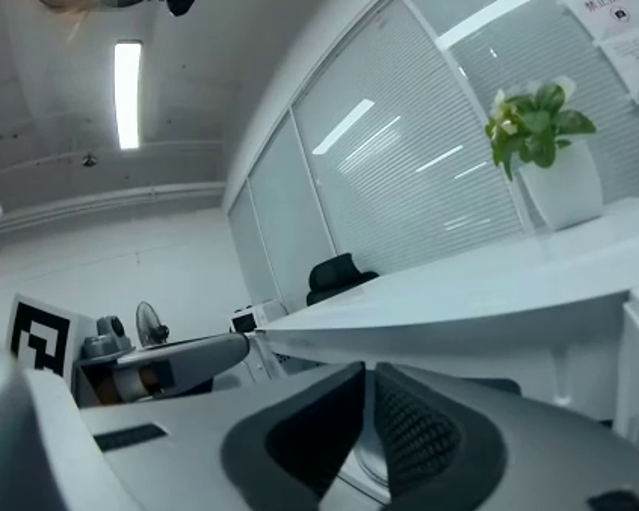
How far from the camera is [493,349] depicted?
70 millimetres

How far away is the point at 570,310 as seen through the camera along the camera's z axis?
0.044 m

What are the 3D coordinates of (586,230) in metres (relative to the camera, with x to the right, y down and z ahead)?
(0.182, -0.016, 0.090)

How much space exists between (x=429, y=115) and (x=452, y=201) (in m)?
0.394

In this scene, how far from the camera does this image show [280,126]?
68.76 inches

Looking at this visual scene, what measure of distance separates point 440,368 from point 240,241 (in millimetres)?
3097

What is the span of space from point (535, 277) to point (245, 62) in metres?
3.144

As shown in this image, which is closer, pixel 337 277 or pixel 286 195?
pixel 337 277

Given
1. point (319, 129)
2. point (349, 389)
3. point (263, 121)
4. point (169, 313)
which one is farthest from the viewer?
point (169, 313)

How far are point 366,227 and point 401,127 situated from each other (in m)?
0.547

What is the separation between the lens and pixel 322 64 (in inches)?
48.31

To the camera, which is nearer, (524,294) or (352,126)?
(524,294)

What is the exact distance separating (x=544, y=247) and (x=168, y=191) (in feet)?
11.790

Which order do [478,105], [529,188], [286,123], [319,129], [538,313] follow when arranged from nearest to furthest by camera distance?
[538,313] → [529,188] → [478,105] → [319,129] → [286,123]

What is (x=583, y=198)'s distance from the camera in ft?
0.336

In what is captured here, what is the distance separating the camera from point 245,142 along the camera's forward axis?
2.313 meters

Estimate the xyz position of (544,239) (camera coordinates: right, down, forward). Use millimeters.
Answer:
(183, -12, 130)

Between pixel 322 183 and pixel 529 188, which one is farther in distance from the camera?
pixel 322 183

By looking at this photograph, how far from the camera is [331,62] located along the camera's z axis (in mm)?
1188

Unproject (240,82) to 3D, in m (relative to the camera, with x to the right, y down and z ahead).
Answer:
(-0.987, -1.933, 2.247)

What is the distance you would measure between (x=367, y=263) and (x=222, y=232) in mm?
2668

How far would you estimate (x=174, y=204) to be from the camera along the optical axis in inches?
124.08

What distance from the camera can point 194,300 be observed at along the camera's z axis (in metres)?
2.934
